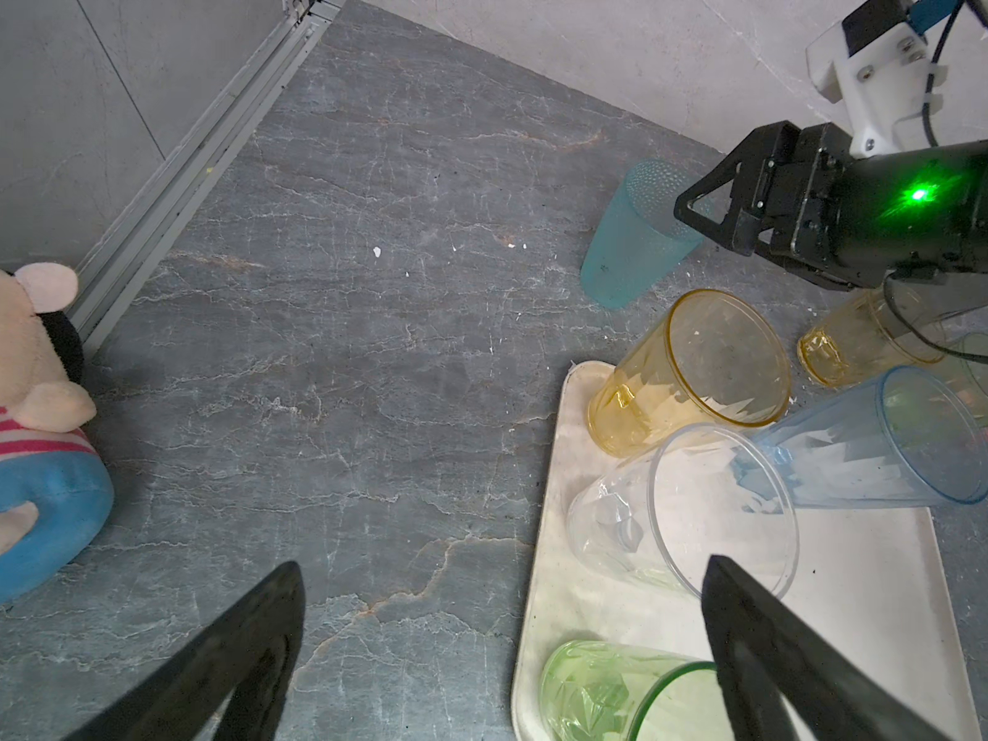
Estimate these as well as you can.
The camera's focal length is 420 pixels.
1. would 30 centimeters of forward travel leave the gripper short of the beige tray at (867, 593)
no
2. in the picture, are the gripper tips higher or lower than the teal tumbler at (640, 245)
lower
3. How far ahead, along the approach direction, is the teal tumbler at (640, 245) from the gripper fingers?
about 26.7 centimeters
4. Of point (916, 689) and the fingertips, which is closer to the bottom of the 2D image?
point (916, 689)
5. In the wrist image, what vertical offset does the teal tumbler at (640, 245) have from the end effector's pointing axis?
1.2 centimeters up
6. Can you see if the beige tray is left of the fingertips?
no
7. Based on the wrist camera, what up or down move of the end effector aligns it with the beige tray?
24.9 centimeters down
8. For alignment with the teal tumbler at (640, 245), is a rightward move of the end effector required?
yes
